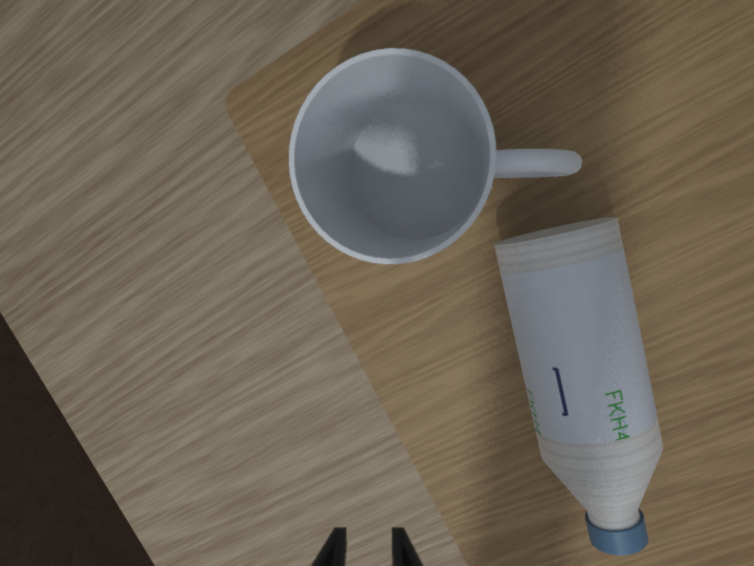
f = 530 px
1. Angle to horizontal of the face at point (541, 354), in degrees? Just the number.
40
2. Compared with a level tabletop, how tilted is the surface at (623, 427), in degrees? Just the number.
19
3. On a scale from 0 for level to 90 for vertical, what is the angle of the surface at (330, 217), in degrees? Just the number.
89
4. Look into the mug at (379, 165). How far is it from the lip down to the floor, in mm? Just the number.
84
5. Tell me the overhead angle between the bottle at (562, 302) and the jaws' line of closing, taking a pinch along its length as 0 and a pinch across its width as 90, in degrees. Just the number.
76
